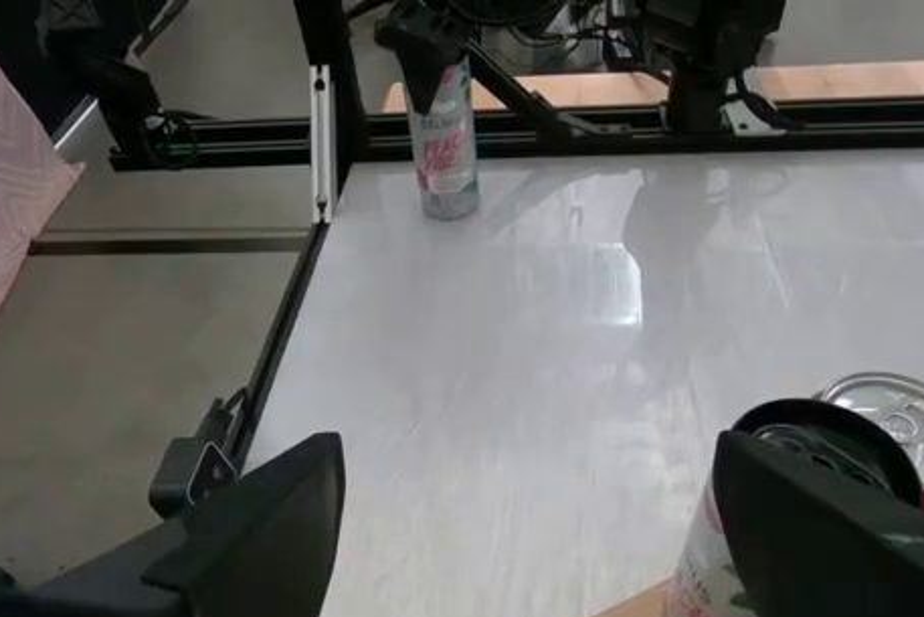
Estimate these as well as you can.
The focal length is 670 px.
Query: Current distance from fingertips to the can seen at (912, 411)?
Result: 0.211 m
